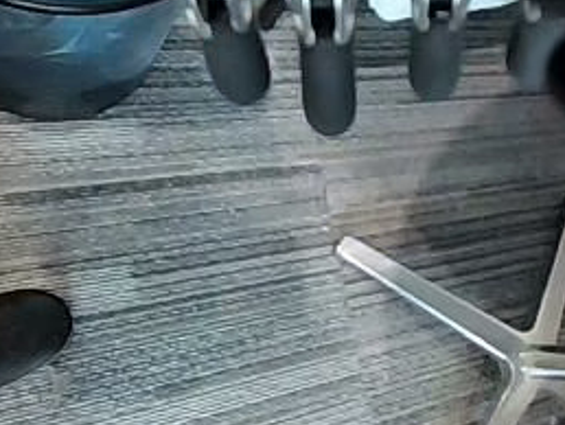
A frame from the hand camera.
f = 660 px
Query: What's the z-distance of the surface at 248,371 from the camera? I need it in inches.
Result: 24 inches.
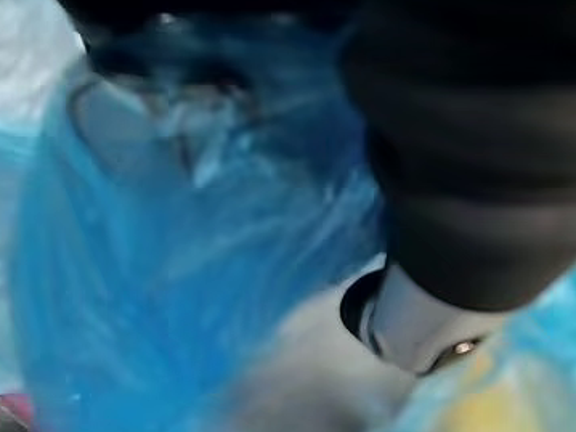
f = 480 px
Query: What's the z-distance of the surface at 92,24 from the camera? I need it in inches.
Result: 4 inches.
